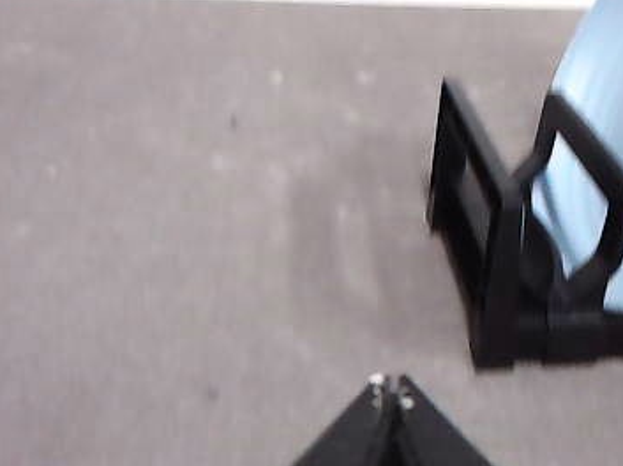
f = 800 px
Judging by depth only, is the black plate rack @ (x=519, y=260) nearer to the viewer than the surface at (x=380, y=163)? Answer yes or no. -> Yes
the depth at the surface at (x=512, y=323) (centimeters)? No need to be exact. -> 31 cm
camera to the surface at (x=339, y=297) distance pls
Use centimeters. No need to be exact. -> 36 cm
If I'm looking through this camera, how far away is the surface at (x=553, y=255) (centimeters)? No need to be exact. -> 34 cm
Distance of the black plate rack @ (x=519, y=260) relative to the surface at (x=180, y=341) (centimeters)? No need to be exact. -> 14 cm
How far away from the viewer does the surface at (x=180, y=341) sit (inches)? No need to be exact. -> 13 in
